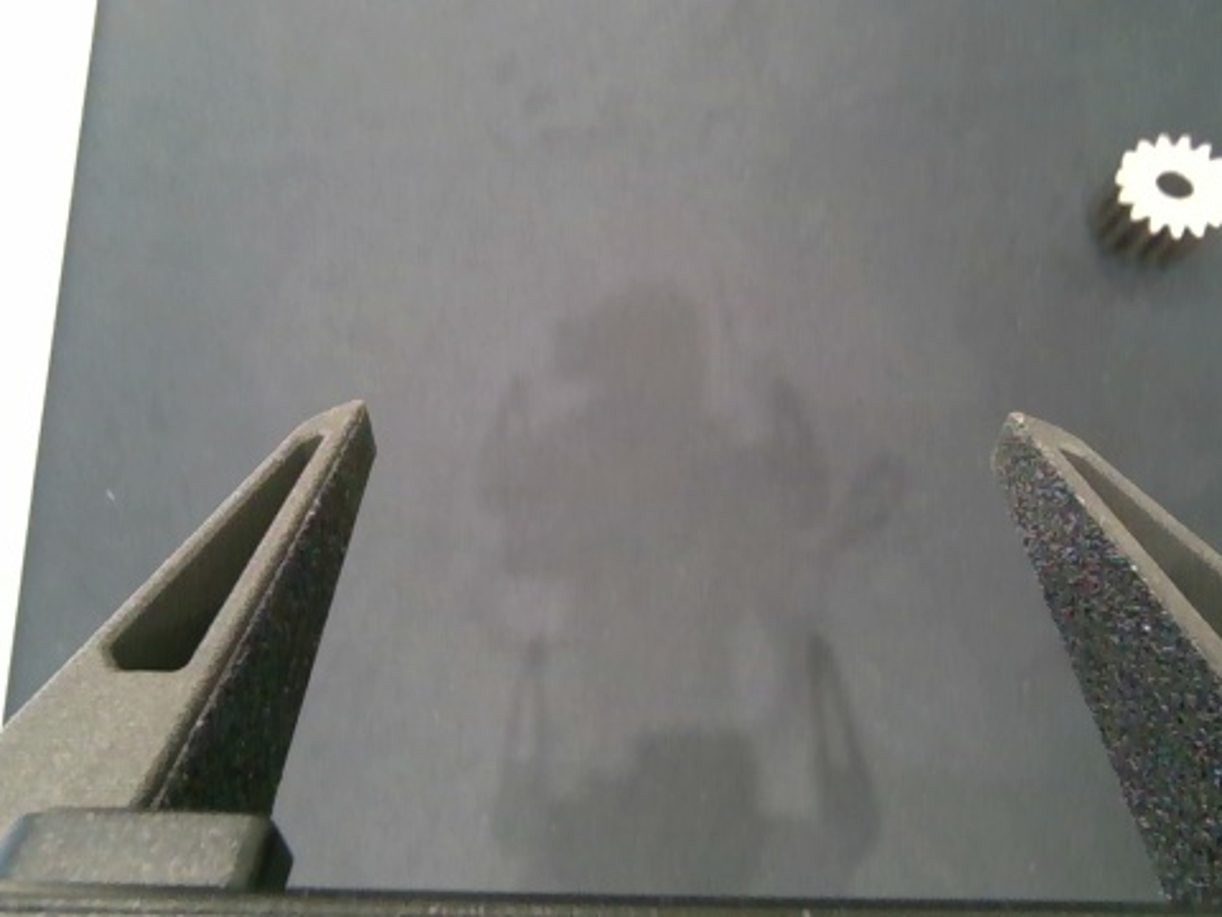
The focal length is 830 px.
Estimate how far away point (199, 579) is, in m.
0.09
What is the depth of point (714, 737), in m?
0.30
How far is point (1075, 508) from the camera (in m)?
0.10
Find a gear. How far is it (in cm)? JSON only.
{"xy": [1167, 202], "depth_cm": 31.4}
